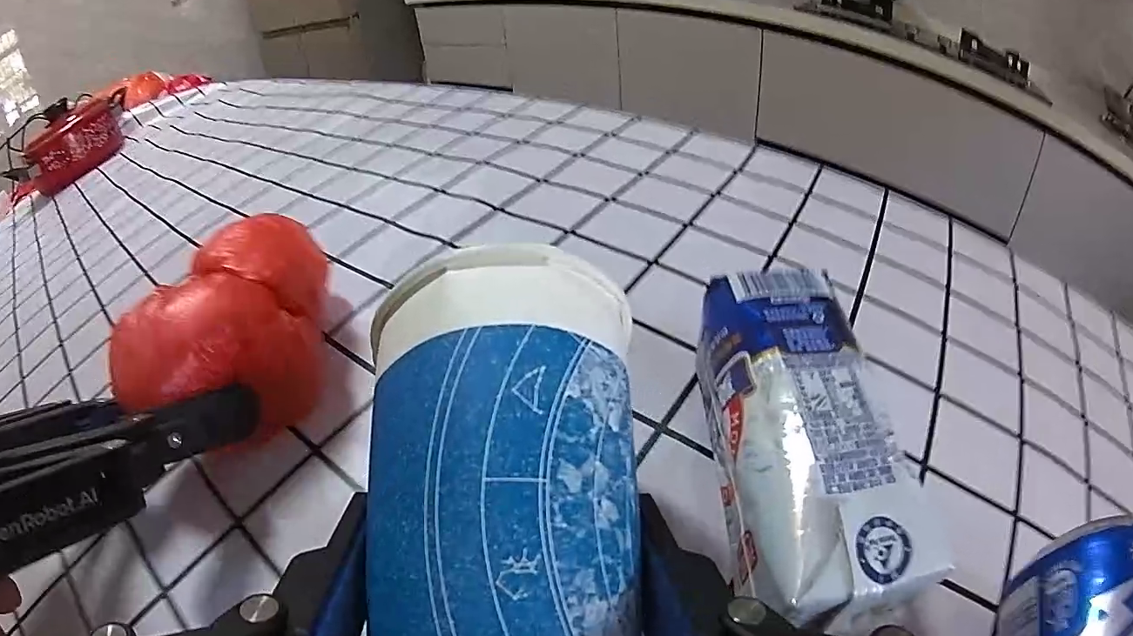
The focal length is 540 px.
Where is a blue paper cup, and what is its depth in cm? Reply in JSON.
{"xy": [501, 492], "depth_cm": 8.5}
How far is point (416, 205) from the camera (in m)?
0.283
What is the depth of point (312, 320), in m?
0.190
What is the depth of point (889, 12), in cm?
90.1
